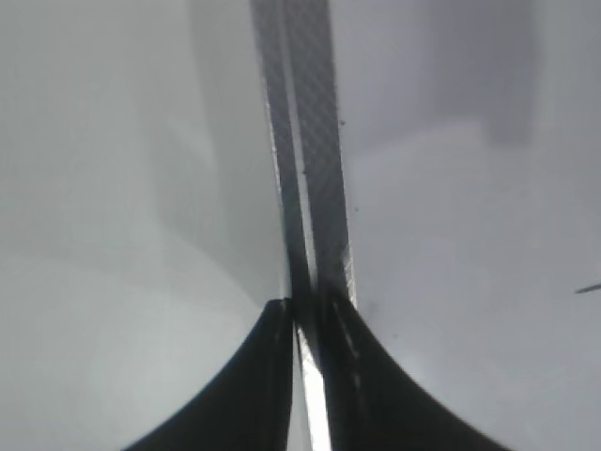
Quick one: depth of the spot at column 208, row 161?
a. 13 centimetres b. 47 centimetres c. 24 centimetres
a
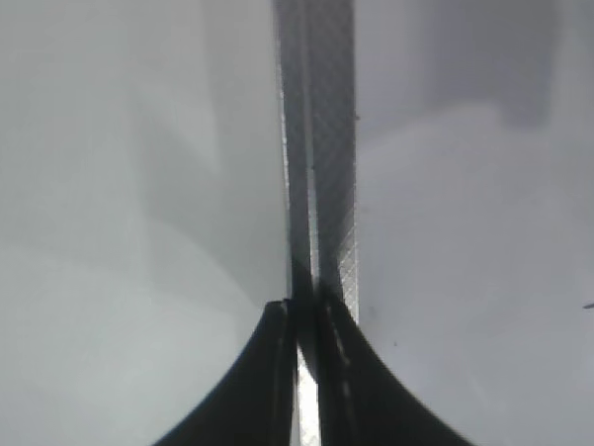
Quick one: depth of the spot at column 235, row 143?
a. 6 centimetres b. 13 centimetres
b
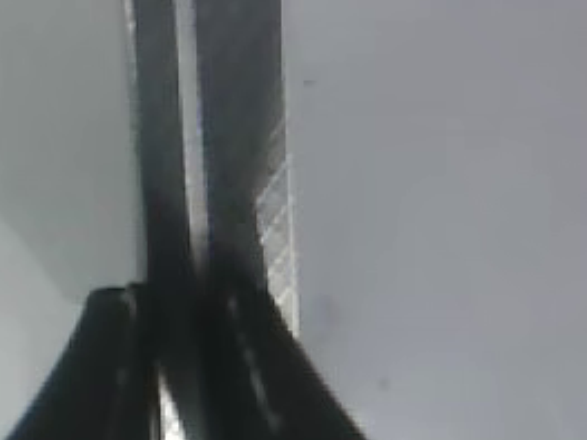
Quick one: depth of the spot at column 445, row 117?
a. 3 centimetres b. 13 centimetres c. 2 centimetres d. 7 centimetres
b
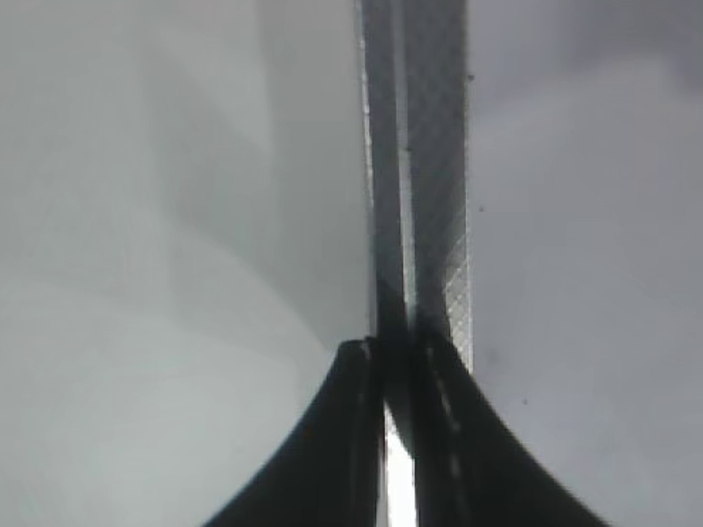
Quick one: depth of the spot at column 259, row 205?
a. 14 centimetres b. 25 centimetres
a
